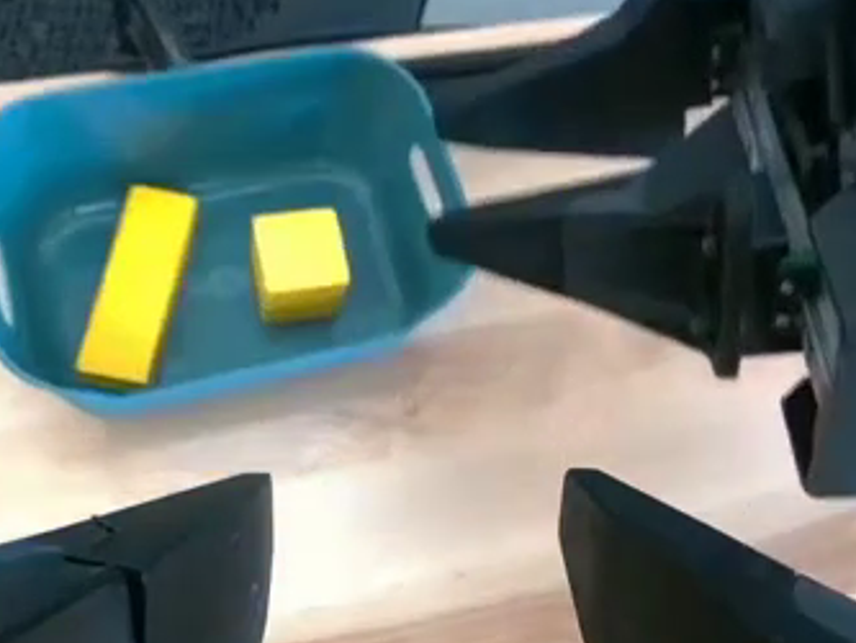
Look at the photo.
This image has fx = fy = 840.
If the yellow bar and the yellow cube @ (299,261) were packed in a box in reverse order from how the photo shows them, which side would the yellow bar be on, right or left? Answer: right
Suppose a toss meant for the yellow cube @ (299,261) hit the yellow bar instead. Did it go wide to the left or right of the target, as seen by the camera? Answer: left
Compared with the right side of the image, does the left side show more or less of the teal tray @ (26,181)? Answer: more
